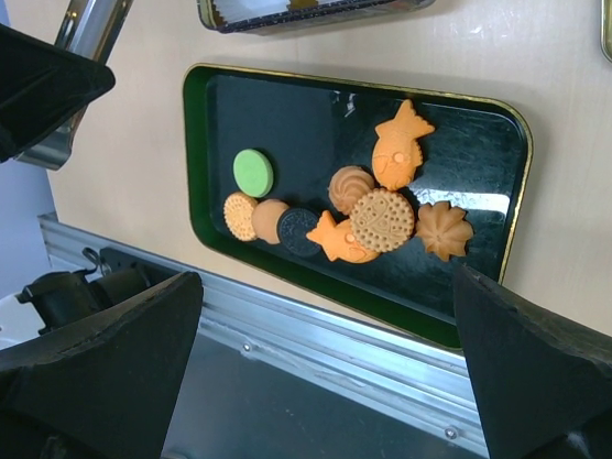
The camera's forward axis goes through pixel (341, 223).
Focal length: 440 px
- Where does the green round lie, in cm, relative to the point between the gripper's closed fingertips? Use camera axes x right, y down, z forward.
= (-7.6, -7.2, 24.9)
